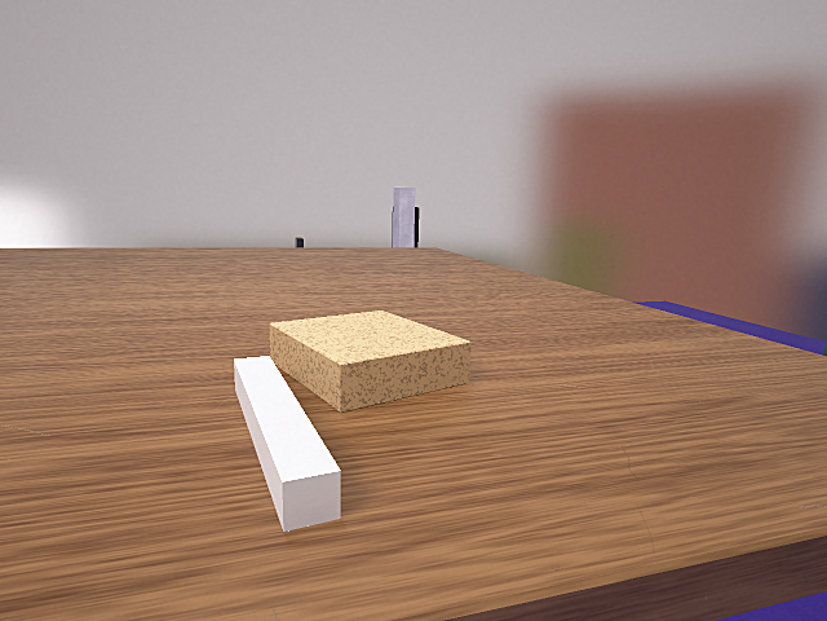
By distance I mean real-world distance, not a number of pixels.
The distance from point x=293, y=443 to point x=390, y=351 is 11 centimeters.
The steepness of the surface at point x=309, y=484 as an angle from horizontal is 89 deg.
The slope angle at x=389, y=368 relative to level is 90 deg.
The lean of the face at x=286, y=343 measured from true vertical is 0 deg.
